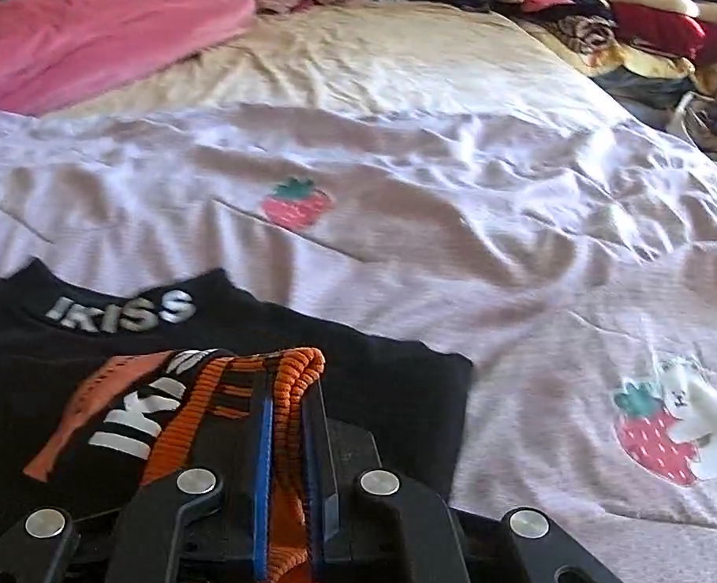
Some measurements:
Judging from the image, how far is the spot at [263, 263] from the spot at [317, 522] (inches)? Return JSON. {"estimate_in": 10.0}
What's the z-distance of the spot at [28, 72] from the camera (inches)? Return JSON. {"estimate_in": 24.3}
Give me the range from the camera to the spot at [217, 16]. (Unit: inches) Return JSON. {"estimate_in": 34.5}
